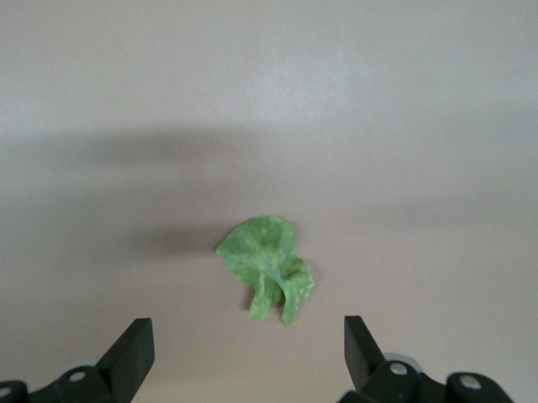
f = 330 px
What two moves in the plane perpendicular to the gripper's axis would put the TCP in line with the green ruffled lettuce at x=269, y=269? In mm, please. right: 11 mm, then down: 27 mm
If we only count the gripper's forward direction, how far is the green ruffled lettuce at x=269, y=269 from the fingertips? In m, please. 0.167 m
